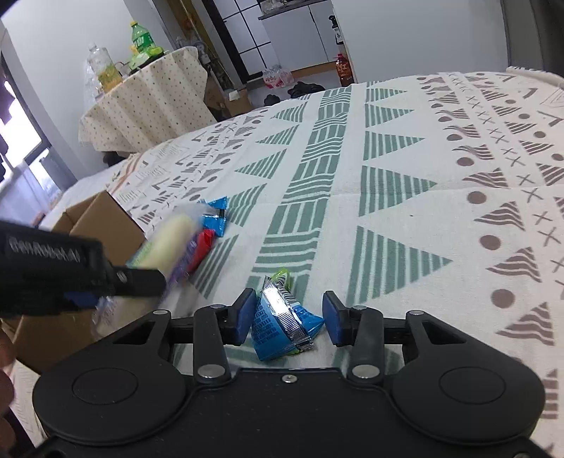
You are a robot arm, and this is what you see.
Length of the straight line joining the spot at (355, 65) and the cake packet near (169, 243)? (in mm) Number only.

1374

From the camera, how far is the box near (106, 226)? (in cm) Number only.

21.5

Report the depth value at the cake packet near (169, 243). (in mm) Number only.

164

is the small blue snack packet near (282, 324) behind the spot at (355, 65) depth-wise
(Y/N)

N

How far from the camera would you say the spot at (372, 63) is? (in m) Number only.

1.102

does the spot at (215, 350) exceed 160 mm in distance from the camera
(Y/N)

N

